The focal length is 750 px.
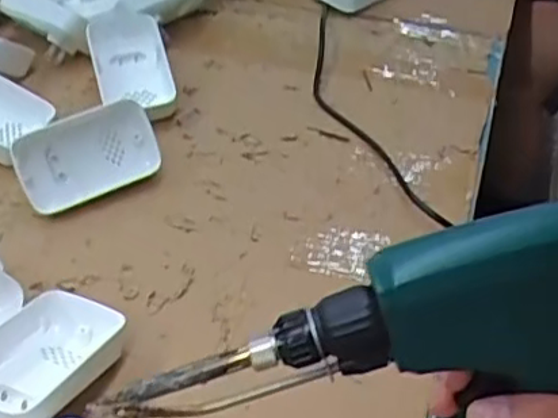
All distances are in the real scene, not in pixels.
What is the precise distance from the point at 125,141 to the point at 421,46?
283 mm

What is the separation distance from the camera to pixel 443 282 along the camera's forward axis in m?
0.241

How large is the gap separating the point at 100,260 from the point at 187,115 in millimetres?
157

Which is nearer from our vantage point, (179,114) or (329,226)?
(329,226)

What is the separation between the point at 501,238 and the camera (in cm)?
24.2

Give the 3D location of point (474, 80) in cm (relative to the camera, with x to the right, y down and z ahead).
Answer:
(16.6, -10.9, 63.4)

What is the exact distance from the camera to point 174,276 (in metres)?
0.485

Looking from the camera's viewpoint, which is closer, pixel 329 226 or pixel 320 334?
pixel 320 334

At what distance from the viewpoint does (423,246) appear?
24.8 cm

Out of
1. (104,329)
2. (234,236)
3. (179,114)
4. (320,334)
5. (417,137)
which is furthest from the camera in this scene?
(417,137)

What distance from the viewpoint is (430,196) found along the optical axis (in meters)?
0.568

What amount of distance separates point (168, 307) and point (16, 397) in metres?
0.105

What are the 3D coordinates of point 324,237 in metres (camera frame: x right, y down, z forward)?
(0.031, 0.019, 0.507)

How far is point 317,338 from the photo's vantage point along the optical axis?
250 millimetres

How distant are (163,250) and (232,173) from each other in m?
0.090

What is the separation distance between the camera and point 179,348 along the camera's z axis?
448 mm

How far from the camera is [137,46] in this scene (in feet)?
2.049

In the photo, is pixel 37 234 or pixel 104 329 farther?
pixel 37 234

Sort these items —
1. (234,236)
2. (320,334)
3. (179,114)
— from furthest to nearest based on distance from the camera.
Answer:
(179,114) > (234,236) > (320,334)

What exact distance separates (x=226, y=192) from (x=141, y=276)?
93 mm

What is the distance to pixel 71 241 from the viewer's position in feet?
1.674

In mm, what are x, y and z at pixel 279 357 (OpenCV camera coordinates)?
(0, 51, 255)

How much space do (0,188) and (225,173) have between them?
0.534ft
